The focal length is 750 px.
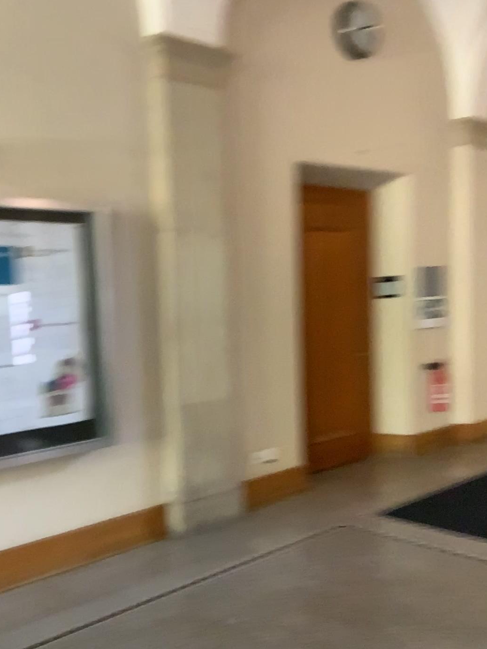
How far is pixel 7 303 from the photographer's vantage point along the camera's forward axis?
4244 mm

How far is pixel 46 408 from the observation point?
4431 millimetres

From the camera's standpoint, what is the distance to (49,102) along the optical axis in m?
4.54

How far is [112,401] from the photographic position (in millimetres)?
4863

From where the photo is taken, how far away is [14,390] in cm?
427

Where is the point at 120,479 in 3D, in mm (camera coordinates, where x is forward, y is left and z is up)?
(4920, 817, -1023)

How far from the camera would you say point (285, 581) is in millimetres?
4213

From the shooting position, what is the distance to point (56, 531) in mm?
4537

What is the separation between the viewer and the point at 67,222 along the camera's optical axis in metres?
4.60

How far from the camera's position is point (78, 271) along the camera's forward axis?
4.65 m

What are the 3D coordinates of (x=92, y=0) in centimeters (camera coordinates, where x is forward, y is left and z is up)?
(473, 94, 201)
